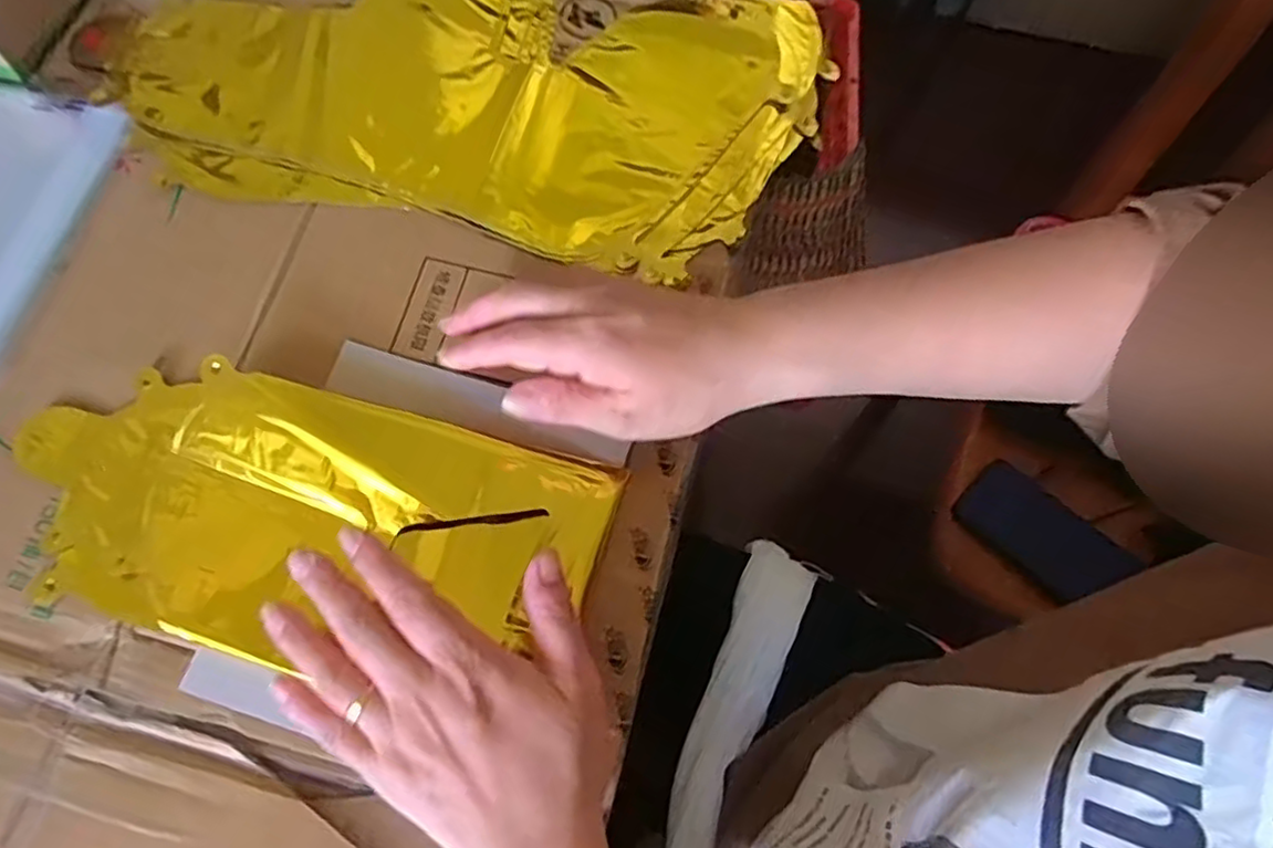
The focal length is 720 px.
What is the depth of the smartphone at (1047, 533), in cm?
68.3
